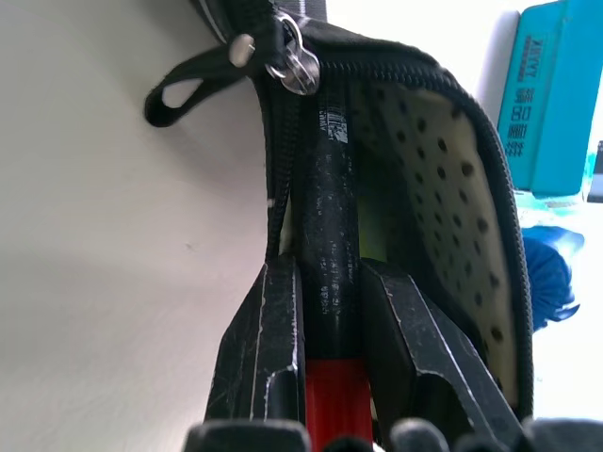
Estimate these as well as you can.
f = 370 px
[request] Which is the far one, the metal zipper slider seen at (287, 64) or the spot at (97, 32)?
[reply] the spot at (97, 32)
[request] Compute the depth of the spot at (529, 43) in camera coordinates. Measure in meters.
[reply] 0.385 meters
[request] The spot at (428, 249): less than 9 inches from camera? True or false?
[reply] true
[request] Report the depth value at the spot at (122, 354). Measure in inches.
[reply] 5.2 inches
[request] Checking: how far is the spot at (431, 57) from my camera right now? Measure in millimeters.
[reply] 78 millimeters
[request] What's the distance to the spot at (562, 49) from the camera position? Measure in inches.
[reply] 14.4 inches
